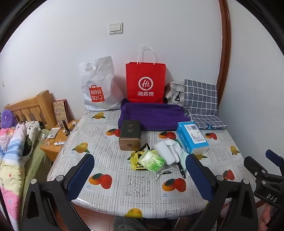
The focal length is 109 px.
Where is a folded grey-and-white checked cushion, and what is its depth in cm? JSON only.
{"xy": [201, 101], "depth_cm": 60.0}
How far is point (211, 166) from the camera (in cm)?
34.7
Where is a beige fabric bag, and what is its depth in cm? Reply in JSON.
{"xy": [174, 94], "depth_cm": 66.2}
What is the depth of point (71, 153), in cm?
38.4
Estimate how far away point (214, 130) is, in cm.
52.3
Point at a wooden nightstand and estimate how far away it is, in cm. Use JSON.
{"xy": [53, 142], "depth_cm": 63.2}
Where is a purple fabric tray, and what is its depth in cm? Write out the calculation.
Location: (151, 115)
Endpoints: (121, 113), (187, 121)
Span in pixels = √((187 − 121)² + (121 − 113)²) = 66 px
True span ≈ 34.0 cm
Depth = focal length × true span / span in pixels = 109 × 34.0 / 66 = 56.2 cm
